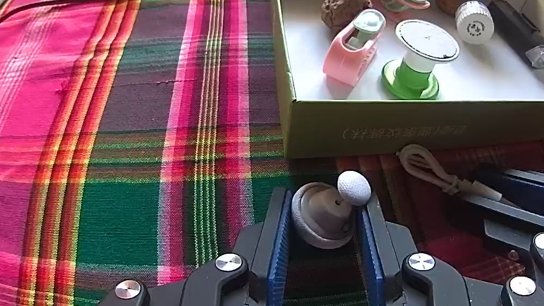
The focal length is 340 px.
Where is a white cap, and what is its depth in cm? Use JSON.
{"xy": [475, 26], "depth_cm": 20.9}
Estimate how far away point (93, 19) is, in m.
0.183
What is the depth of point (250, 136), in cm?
14.6
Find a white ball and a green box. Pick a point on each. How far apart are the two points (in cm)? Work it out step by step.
White ball: at (354, 188), depth ≈ 10.3 cm
Green box: at (321, 119), depth ≈ 12.1 cm
Gap in the image plane ≈ 2.4 cm
Depth gap = 12.1 − 10.3 = 1.8 cm
Distance = √(gap in the image plane² + depth gap²) = √(2.4² + 1.8²) = 3.0 cm
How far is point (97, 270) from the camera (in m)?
0.096
